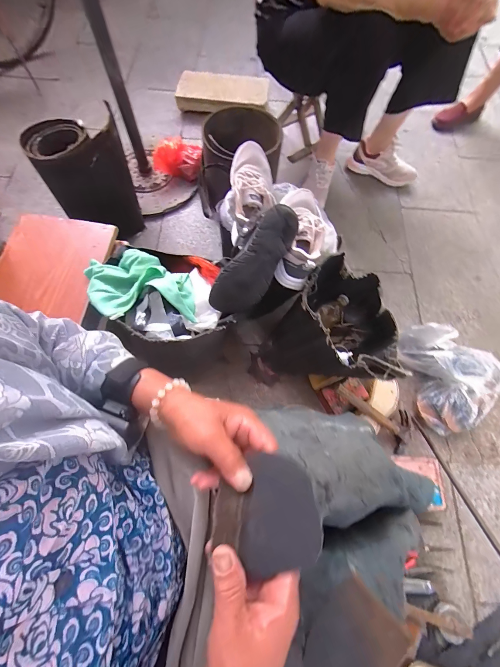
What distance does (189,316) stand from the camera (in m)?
0.57

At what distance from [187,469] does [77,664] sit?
149 mm

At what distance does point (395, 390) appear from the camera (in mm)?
727

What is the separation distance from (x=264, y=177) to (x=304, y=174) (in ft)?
1.46

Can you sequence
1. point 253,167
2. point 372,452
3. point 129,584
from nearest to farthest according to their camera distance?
point 129,584
point 372,452
point 253,167

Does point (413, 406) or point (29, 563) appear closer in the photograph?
point (29, 563)

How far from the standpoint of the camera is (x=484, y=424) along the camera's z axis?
73.9cm

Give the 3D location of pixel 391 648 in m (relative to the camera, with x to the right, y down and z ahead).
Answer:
(0.139, 0.310, 0.268)

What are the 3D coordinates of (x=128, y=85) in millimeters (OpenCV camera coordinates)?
(-580, -1188, 1301)

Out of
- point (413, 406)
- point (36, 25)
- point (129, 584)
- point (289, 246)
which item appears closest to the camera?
point (129, 584)

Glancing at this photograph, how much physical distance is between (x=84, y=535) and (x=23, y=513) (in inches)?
2.24

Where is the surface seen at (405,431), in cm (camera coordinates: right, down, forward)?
(41.7, 26.1, 72.7)

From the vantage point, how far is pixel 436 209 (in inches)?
39.14

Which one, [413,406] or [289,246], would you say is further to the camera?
[413,406]

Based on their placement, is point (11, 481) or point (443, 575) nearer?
point (11, 481)

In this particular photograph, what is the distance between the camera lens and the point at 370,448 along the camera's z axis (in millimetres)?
327

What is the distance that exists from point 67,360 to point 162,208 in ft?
2.76

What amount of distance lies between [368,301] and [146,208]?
834mm

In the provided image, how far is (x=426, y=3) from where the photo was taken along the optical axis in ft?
1.76

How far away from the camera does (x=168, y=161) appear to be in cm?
98.0

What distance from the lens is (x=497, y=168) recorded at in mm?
1080

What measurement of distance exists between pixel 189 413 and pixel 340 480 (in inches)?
7.15

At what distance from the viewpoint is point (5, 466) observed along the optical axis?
0.567ft
